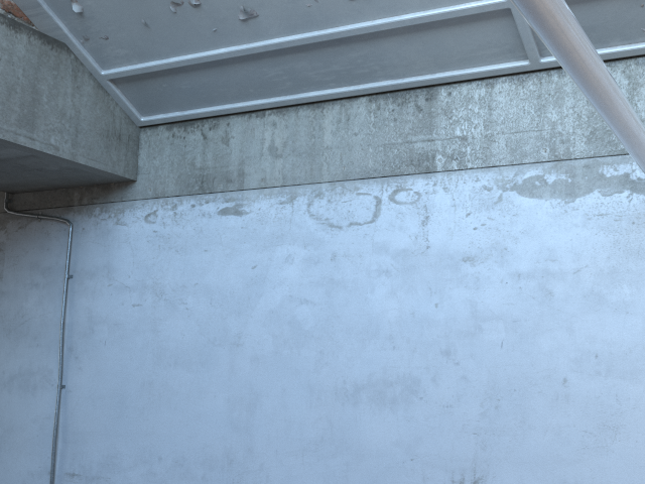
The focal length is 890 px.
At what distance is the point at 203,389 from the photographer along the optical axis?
5143 millimetres

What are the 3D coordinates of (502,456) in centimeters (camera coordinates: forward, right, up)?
(427, 86, -102)

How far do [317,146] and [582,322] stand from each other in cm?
174

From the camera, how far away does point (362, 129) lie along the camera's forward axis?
489 cm

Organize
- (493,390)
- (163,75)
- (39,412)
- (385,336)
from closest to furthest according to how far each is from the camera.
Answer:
(493,390) < (385,336) < (163,75) < (39,412)

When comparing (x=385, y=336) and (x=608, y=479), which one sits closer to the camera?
(x=608, y=479)

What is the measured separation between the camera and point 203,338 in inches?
204

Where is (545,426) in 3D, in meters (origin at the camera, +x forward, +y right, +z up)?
(4.20, 1.04, -0.86)

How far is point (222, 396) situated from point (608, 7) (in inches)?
113

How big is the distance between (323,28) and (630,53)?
4.95ft

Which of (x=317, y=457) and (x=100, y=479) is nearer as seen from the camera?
(x=317, y=457)

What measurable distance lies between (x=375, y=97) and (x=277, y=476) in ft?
6.96

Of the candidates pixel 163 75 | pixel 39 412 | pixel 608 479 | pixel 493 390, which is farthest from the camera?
pixel 39 412

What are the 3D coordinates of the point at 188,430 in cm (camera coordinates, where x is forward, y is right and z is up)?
(515, -77, -108)

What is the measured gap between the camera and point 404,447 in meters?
4.51

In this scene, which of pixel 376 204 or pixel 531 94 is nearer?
pixel 531 94

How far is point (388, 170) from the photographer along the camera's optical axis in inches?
188

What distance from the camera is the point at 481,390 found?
4366 millimetres

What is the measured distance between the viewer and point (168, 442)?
5203mm

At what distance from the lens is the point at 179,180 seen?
5.45 m

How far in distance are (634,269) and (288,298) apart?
1837mm

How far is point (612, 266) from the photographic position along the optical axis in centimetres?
416

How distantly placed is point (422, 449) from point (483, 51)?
2.00 m
